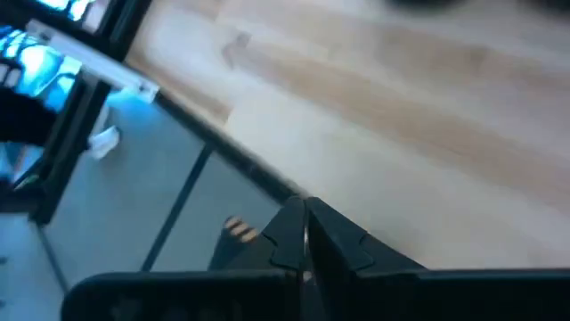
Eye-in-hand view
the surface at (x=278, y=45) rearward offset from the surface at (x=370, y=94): 5.4 centimetres.
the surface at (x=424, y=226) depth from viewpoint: 17.5 centimetres.
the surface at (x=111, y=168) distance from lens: 187.3 centimetres.
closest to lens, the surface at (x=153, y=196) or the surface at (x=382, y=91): The surface at (x=382, y=91).
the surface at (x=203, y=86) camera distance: 30.7 centimetres.
